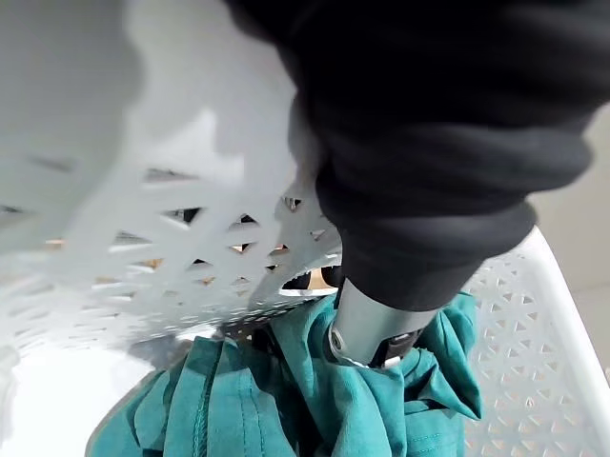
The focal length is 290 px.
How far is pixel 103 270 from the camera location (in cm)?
7.3

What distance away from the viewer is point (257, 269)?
92mm

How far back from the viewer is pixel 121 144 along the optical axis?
4.6 centimetres

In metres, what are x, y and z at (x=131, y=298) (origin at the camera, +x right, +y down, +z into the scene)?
(-0.059, 0.020, 0.093)

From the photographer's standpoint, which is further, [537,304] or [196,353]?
[537,304]

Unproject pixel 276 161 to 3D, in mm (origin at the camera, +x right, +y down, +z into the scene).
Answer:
(-7, -15, 58)

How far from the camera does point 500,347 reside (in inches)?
7.61

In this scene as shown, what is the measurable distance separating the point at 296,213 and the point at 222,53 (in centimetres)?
4.0

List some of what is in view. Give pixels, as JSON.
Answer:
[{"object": "teal cloth", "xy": [287, 410]}]

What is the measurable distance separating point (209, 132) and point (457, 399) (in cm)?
18.1

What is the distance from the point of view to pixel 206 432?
0.116 metres

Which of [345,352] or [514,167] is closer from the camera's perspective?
[514,167]

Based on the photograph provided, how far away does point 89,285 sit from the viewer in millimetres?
78

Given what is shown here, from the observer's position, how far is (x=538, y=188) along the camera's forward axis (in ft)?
0.172

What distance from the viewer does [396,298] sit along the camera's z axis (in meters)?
0.073

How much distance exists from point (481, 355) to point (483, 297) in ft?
0.131

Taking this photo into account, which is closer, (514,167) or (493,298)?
(514,167)

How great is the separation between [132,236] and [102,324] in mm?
74
